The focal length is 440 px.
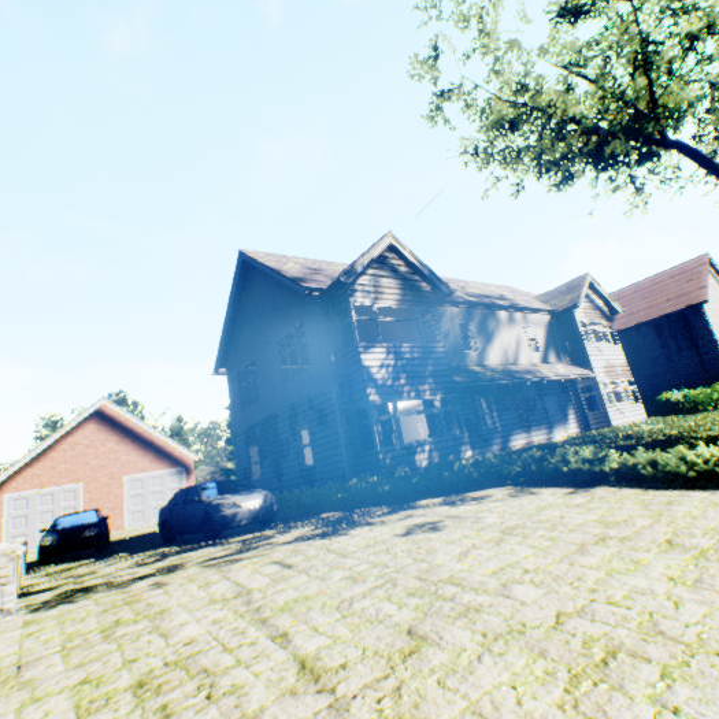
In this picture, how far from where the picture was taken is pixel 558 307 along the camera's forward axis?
79.9 feet

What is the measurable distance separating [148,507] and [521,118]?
1146 inches

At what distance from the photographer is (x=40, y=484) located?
2490 centimetres

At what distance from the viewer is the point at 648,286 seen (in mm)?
35481

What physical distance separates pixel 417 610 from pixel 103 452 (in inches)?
1087

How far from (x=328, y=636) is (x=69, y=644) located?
296 centimetres

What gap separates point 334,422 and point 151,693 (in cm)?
1134

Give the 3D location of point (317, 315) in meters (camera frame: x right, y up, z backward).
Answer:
(-1.53, 1.62, -15.90)

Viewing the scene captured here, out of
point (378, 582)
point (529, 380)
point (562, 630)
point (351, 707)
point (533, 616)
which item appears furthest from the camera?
point (529, 380)

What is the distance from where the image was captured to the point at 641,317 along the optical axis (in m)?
32.9

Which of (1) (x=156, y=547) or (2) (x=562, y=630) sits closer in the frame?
(2) (x=562, y=630)

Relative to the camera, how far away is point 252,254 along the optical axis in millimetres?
20130

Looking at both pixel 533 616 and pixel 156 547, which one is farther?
pixel 156 547

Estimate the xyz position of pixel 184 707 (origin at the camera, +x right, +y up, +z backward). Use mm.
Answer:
(-1296, -2569, -3439)

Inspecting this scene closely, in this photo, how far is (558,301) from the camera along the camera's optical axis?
24.9 metres

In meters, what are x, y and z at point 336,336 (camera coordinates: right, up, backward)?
(-0.83, 0.87, -15.78)

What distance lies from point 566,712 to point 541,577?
227cm

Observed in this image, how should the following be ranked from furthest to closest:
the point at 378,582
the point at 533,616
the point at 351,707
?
the point at 378,582 > the point at 533,616 > the point at 351,707

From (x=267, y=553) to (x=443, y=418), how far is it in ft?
30.9

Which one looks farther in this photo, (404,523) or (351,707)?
(404,523)

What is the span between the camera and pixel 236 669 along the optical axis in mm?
3892

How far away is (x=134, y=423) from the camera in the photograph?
28.3 m

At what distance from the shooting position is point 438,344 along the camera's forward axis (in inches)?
667
